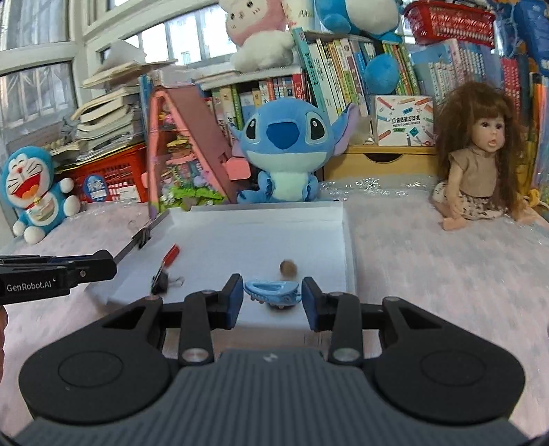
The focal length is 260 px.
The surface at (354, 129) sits 41 centimeters from the camera.
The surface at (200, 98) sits 43 centimeters from the camera.
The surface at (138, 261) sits 34 centimeters from the camera.
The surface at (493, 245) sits 27 centimeters from the camera.
